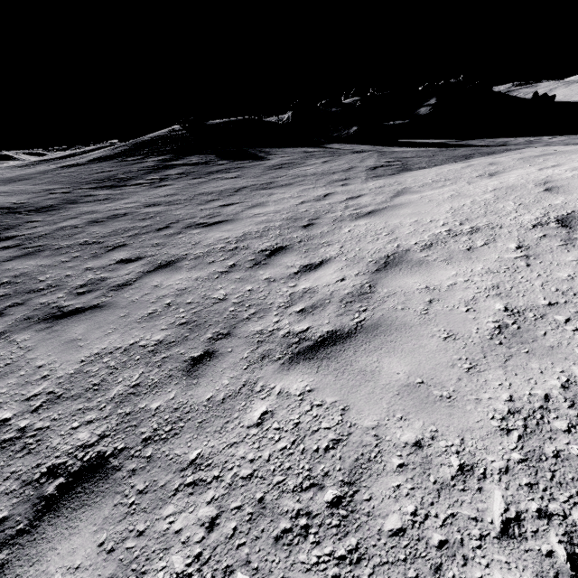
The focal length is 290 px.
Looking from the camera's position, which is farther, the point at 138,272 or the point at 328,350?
the point at 138,272

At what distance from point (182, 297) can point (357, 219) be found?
3.78m

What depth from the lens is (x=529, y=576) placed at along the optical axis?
1.29 metres

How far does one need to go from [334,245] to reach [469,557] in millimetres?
4303

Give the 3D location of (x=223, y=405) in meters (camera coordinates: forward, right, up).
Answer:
(2.61, -0.59, -1.06)

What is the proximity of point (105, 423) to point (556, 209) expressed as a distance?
6028 millimetres

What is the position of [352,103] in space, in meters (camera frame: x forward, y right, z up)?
(78.38, 17.27, 50.33)

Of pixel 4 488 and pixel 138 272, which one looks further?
pixel 138 272

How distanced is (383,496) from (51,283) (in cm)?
651

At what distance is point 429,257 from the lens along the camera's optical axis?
386cm

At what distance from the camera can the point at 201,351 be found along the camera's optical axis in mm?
3281

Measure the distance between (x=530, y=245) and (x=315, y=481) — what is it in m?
3.61

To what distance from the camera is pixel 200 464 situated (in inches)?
85.4

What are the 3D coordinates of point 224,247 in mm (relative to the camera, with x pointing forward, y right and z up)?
(5969, -1334, 849)

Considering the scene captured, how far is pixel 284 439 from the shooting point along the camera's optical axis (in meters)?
2.15

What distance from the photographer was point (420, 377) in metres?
2.29

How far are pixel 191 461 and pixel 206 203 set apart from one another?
8907 millimetres

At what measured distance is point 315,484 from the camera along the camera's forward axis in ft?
6.03

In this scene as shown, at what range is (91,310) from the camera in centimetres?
448

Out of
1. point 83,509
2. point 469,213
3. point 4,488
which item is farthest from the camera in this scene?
point 469,213

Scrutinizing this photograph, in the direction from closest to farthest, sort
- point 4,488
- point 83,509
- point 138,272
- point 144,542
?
1. point 144,542
2. point 83,509
3. point 4,488
4. point 138,272

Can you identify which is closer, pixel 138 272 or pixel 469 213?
pixel 469 213

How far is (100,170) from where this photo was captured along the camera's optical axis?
17.5 metres
